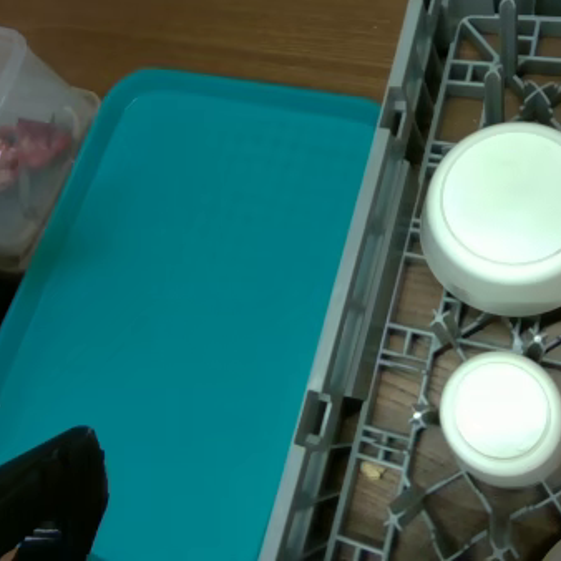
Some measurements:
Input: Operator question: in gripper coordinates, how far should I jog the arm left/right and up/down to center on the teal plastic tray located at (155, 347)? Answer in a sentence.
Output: To line the gripper up with the teal plastic tray located at (155, 347) in its own frame, it should move 0.169 m to the left and 0.177 m down.
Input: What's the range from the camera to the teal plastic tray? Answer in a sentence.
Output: The distance from the camera to the teal plastic tray is 0.440 m.
